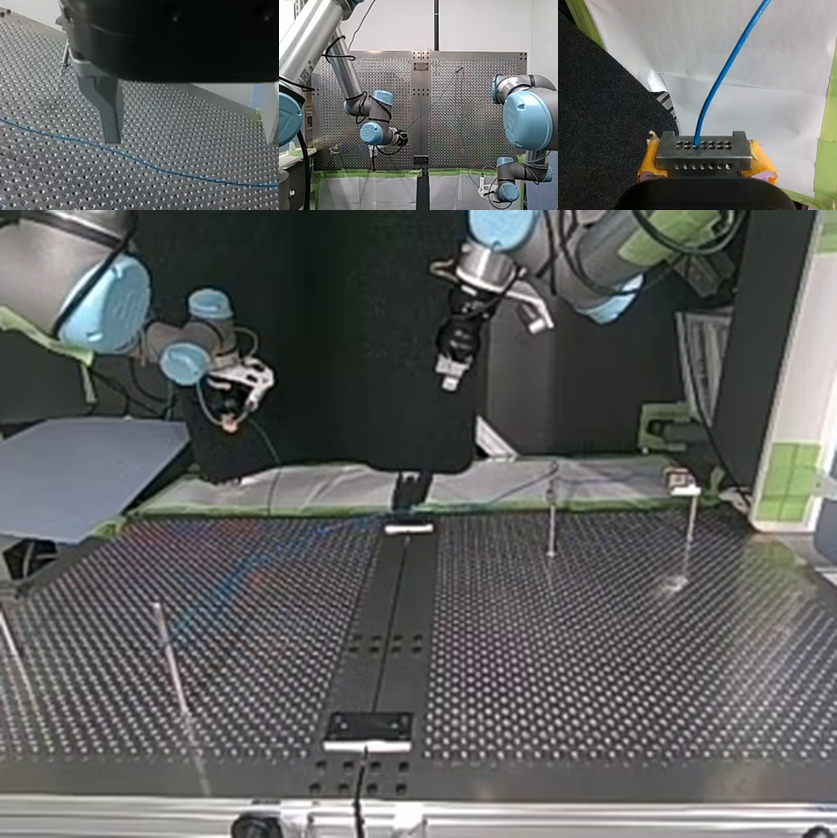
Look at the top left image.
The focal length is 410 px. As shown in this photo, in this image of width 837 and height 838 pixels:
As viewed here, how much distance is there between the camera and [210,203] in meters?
0.650

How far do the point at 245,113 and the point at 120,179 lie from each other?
446mm

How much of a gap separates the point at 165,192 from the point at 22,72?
0.377m

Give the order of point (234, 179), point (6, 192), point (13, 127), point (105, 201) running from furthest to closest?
point (234, 179) > point (13, 127) > point (105, 201) > point (6, 192)

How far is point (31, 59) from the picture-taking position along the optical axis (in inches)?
34.53

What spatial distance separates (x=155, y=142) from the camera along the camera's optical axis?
29.63 inches

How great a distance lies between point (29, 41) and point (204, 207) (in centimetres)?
55.1

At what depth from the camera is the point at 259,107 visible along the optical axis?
1.032 metres

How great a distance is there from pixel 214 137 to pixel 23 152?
15.08 inches

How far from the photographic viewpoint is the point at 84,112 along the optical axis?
767 millimetres

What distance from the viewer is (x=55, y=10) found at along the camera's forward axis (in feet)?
4.972

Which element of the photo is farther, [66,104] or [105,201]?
[66,104]

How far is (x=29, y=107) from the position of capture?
729mm

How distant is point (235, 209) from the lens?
0.658 metres

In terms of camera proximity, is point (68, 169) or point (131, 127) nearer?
point (68, 169)

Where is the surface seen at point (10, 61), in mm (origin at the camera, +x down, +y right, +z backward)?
(-85, -255, -840)

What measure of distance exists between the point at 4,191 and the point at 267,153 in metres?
0.529

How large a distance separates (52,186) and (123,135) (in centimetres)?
18.9

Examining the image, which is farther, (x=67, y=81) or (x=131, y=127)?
(x=67, y=81)

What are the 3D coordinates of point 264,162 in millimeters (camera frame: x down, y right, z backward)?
(115, 249, -807)

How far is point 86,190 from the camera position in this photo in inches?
23.46

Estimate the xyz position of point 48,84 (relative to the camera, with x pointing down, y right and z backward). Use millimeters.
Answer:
(-41, -176, -813)

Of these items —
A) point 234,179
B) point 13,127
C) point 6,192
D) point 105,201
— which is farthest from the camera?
point 234,179
